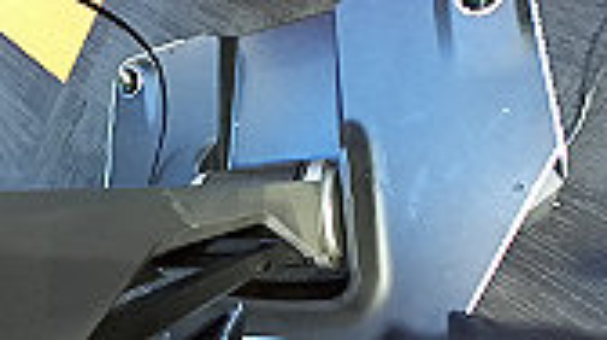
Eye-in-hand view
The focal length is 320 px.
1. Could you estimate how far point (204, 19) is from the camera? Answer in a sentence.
From the lens, point (204, 19) is about 32.3 inches away.
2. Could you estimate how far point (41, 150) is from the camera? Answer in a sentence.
From the lens, point (41, 150) is about 40.3 inches away.
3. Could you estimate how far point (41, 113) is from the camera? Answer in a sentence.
From the lens, point (41, 113) is about 40.5 inches away.
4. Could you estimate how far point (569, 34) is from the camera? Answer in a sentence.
From the lens, point (569, 34) is about 21.8 inches away.
